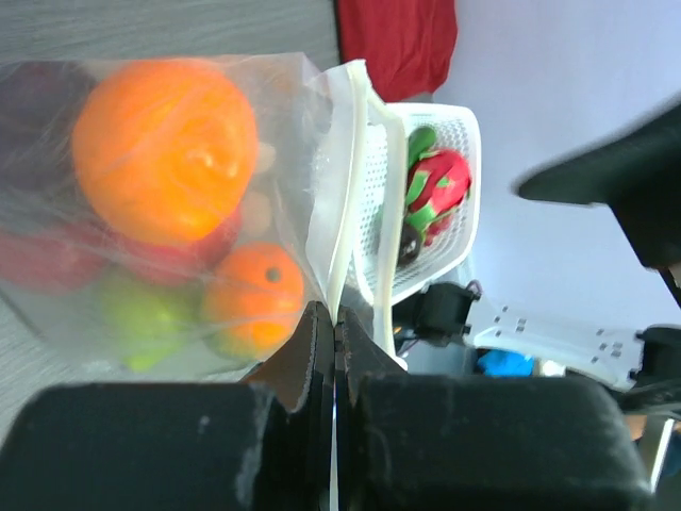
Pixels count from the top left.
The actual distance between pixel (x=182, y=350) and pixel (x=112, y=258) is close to 68 millimetres.
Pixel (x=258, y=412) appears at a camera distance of 34 millimetres.
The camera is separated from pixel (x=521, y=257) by 812 millimetres.
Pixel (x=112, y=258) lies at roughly 213 millimetres from the camera.
